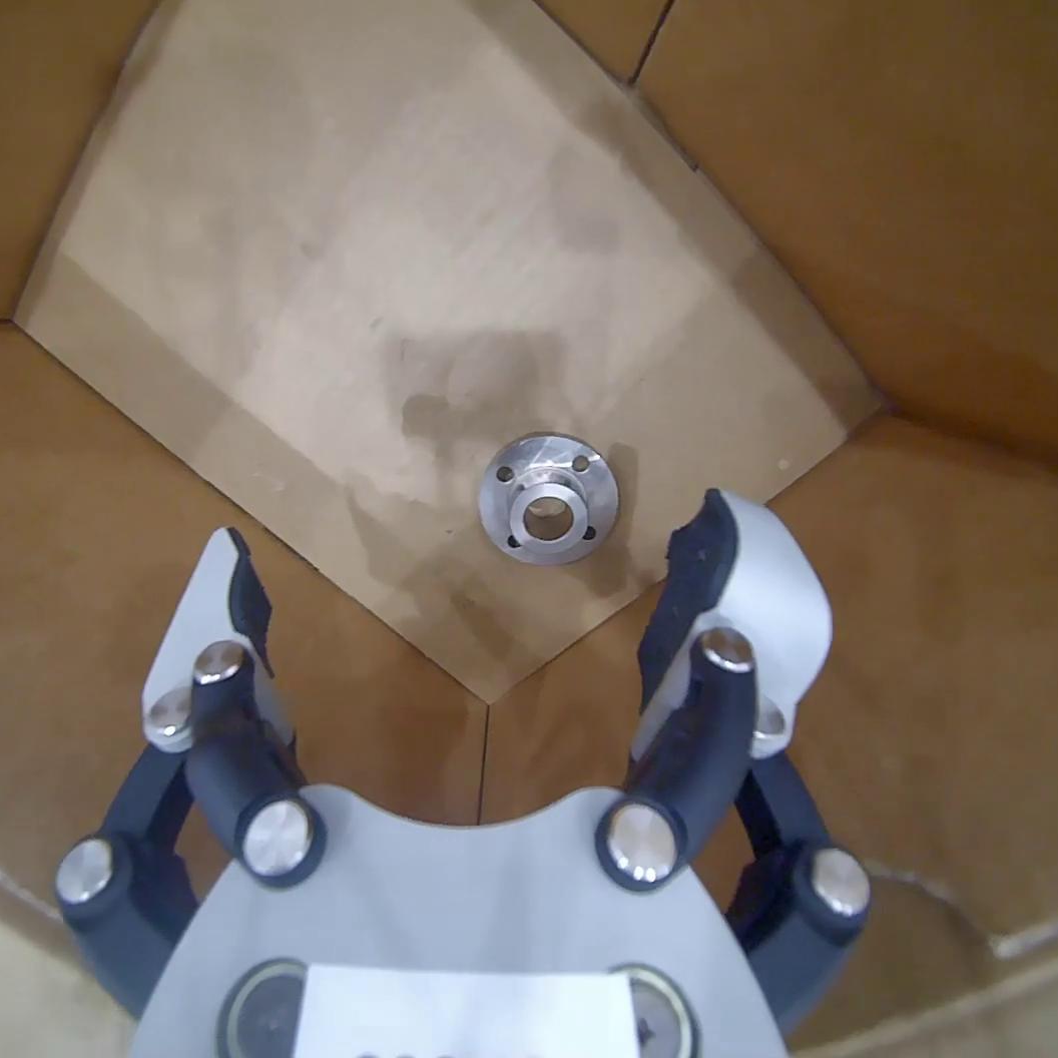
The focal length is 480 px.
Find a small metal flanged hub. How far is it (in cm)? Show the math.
Location: (547, 497)
Edges: (479, 499), (618, 499)
Span in pixels = 618 − 479 = 139 px
Physical span ≈ 5.6 cm
Depth = focal length × physical span ÷ span in pixels = 480 × 5.6 ÷ 139 = 19.3 cm
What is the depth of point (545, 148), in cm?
15.4
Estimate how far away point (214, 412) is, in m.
0.20
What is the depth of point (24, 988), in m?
0.09
